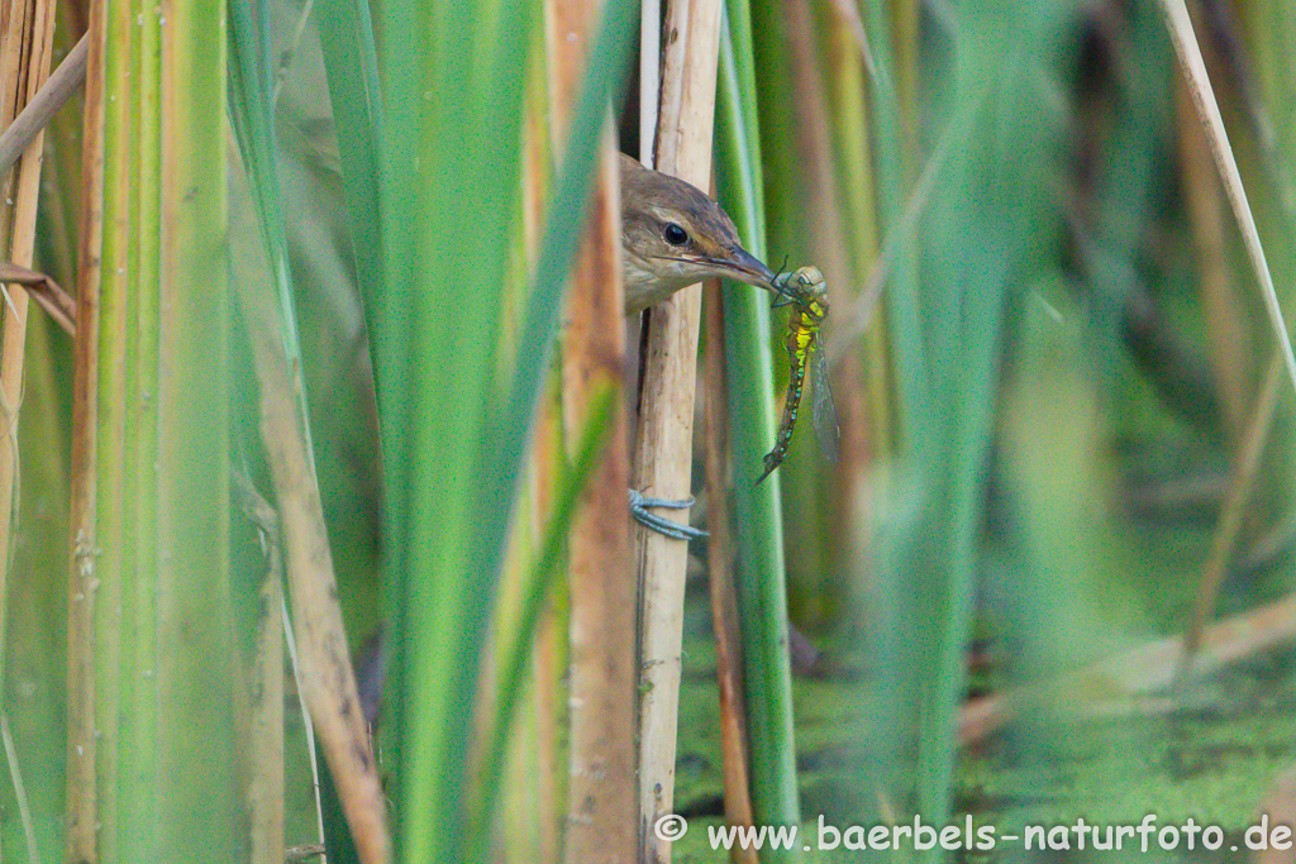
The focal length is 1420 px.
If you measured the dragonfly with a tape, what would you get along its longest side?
approximately 5.9 cm
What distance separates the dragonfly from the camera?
approximately 40.3 cm
